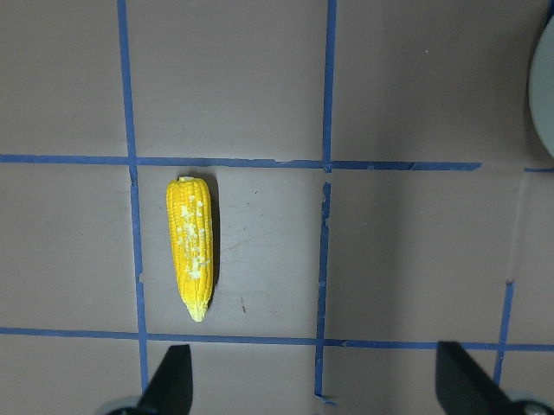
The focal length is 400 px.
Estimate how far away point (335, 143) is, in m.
0.479
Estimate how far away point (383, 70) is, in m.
0.460
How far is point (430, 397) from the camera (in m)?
0.549
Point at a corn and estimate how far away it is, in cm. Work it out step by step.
Pixel: (191, 247)
Edges: (187, 176), (196, 322)
Size in pixels = √((196 - 187)² + (322 - 176)²) = 146 px
Physical size ≈ 18.3 cm
Distance = focal length × physical size / size in pixels = 400 × 18.3 / 146 = 50.1 cm
